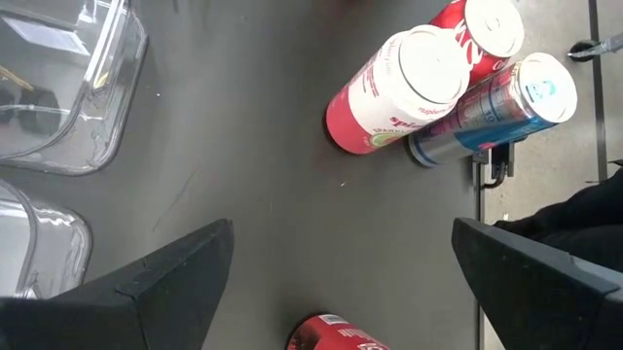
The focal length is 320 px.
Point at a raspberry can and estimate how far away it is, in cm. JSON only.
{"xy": [407, 87], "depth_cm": 20.1}
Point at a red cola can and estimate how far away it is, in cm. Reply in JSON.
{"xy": [485, 23], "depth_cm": 21.9}
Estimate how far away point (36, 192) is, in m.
0.222
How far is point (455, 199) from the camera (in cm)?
34.0
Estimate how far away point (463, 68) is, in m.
0.204
